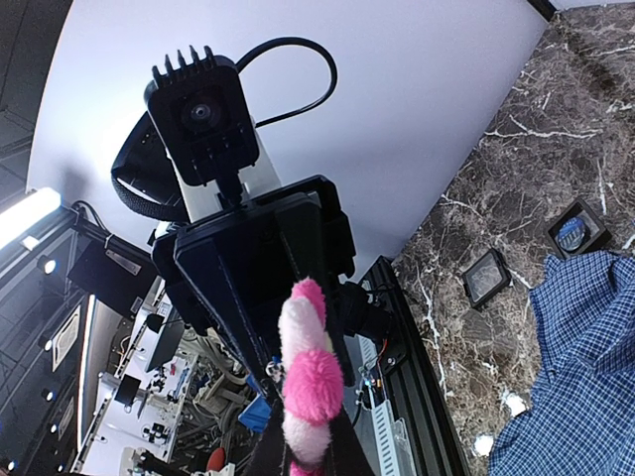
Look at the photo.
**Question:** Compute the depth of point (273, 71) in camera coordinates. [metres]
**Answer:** approx. 0.600 m

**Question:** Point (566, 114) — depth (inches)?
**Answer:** approx. 15.9 in

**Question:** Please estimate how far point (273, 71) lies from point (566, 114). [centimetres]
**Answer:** approx. 52.7 cm

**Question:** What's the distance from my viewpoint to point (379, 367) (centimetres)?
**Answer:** approx. 59.2 cm

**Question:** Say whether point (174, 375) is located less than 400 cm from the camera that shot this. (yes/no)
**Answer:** yes

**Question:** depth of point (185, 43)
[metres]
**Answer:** approx. 0.570 m

